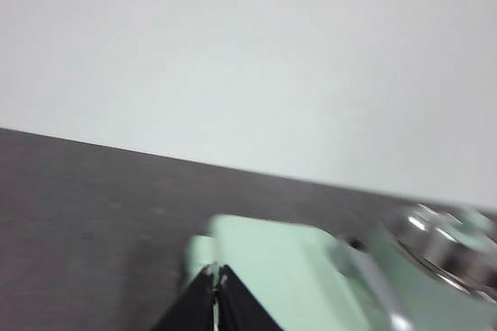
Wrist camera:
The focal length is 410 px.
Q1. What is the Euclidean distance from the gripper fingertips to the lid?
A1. Around 16.3 inches.

